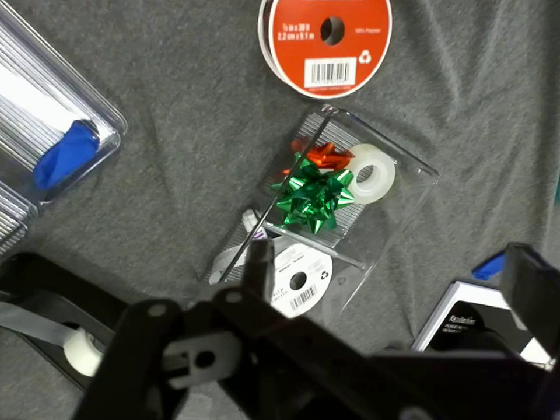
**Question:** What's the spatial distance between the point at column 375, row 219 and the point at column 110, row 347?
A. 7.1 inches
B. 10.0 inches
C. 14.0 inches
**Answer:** C

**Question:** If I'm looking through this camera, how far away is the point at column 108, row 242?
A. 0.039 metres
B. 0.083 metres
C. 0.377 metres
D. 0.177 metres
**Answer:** C

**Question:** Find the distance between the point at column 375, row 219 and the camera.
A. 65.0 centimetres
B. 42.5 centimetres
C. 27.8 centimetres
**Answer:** B

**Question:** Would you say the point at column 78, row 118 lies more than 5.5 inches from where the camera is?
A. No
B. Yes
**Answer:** B

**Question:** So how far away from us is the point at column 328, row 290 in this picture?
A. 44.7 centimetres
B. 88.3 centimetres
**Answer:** A

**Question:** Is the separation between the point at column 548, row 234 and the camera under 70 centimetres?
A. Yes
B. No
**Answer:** A

